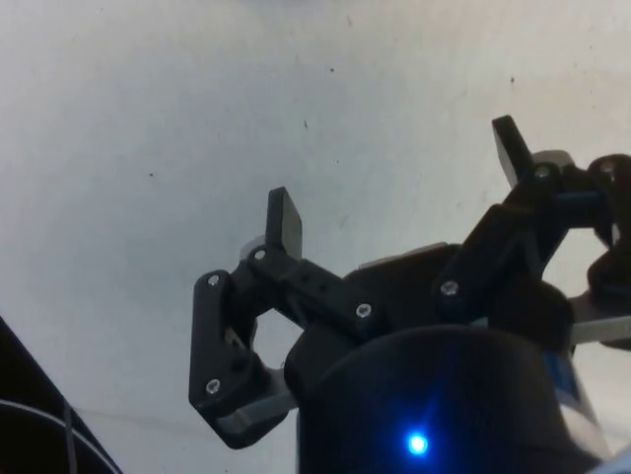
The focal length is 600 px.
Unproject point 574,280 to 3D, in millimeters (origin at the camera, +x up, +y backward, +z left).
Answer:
(-25, -464, -197)

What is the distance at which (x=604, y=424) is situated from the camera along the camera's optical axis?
585mm

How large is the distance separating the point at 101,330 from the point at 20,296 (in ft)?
0.229

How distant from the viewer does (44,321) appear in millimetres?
518

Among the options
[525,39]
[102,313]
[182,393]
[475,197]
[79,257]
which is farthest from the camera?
[182,393]

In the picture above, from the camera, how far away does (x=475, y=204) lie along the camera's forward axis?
0.419 meters

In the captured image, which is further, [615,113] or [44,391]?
[44,391]

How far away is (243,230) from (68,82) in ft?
0.491

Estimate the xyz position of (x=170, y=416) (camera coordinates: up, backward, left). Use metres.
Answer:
(-0.171, -0.612, 0.149)

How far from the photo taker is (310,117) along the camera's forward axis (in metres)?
0.378

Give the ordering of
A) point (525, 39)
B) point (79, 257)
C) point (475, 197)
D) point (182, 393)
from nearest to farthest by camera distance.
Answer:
point (525, 39), point (475, 197), point (79, 257), point (182, 393)

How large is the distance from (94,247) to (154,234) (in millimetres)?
50

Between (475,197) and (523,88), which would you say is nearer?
(523,88)

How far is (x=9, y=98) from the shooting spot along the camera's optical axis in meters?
0.379

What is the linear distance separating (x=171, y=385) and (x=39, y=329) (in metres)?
0.129

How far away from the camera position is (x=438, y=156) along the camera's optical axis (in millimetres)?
393

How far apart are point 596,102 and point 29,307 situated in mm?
454

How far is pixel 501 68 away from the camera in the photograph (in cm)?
35.2

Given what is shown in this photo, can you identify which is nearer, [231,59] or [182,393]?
[231,59]

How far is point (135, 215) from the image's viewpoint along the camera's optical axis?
437 millimetres

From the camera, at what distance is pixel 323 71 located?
0.357m

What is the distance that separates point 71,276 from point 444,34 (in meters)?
0.333

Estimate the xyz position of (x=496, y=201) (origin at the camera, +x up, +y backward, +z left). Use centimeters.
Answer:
(3.2, -41.6, -12.4)
